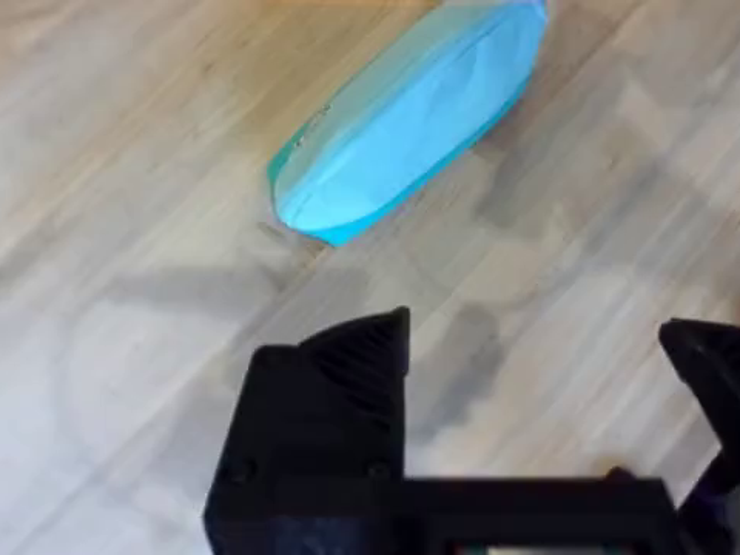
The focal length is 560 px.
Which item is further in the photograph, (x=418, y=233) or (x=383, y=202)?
(x=418, y=233)

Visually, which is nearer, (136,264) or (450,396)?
(136,264)

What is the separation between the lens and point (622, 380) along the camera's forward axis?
447mm

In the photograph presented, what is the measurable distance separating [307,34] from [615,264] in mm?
303

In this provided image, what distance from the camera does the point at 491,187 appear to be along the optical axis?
43.9cm

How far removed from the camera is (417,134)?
0.353 metres

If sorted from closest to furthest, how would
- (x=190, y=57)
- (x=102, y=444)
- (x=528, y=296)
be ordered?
(x=102, y=444) < (x=190, y=57) < (x=528, y=296)

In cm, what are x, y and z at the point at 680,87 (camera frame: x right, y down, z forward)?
(27.6, -16.9, 48.2)

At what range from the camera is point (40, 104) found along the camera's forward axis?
38.4 centimetres

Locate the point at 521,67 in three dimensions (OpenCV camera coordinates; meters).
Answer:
(0.111, -0.153, 0.404)

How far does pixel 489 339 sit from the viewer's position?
42.7cm

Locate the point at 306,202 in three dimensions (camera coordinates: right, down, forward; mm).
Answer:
(-38, -45, 346)

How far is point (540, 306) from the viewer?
43.8cm

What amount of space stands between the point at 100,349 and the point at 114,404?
0.121 ft

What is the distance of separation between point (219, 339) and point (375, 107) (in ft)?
0.613

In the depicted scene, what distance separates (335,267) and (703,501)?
36.1cm

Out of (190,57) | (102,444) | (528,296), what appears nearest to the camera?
(102,444)

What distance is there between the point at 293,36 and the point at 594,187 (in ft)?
0.871

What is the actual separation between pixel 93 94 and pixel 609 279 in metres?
0.406

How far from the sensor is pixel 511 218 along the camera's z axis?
0.439 m

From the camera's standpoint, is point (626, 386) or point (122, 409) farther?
point (626, 386)

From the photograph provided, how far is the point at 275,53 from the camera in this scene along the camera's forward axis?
41.6 cm

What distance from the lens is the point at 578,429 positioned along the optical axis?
0.435m
